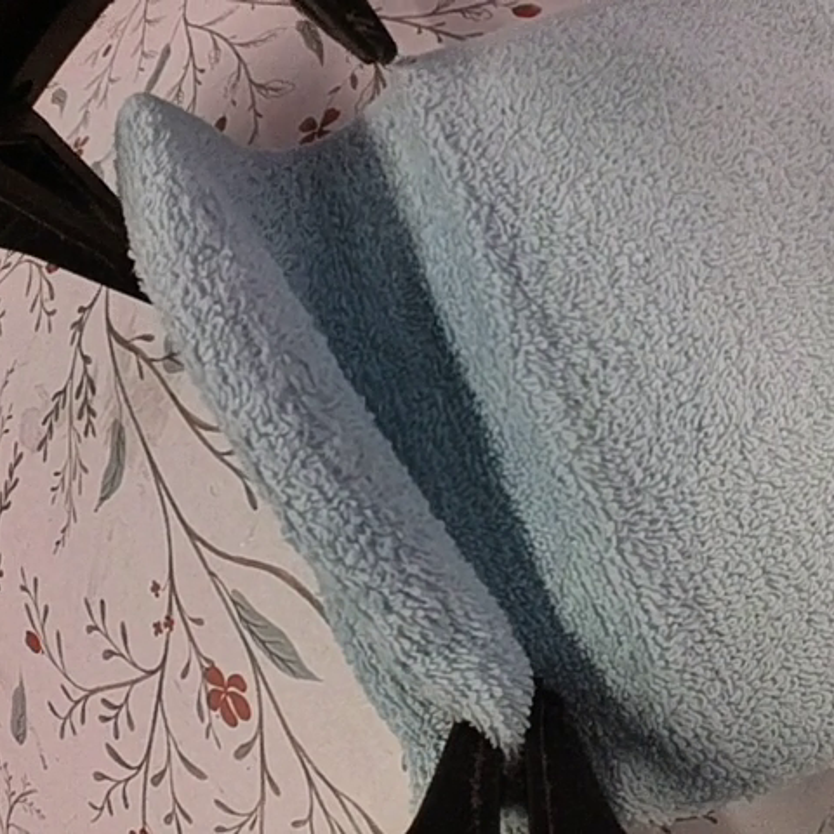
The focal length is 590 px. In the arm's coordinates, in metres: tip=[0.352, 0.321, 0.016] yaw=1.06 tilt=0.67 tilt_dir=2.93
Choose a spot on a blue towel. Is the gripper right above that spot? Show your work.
Blue towel: at (629, 365)
Going straight down, the gripper lands at: (514, 715)
Offset right in the image: about 0.022 m
Offset up in the image: about 0.058 m
Image right, in the arm's axes = (cos(yaw), sin(yaw)) = (cos(1.06), sin(1.06)) = (0.489, 0.872)
Image up, in the arm's axes = (-sin(yaw), cos(yaw)) = (-0.872, 0.489)
Move = offset right * image right + offset up * image up = 0.022 * (0.489, 0.872) + 0.058 * (-0.872, 0.489) = (-0.040, 0.048) m
Goal = tip + move = (0.352, 0.321) + (-0.040, 0.048) = (0.312, 0.369) m
Length of the move = sqrt((-0.040)^2 + 0.048^2) = 0.062 m
Lined up (within 0.02 m)? 0.062 >= 0.02, so no
